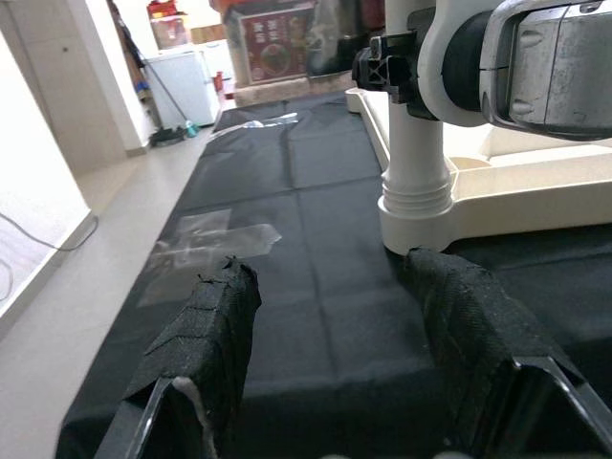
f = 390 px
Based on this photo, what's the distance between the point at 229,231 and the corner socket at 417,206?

19.4 centimeters

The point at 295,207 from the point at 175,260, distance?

13.2 centimeters

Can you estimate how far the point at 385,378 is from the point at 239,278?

14.7 centimeters

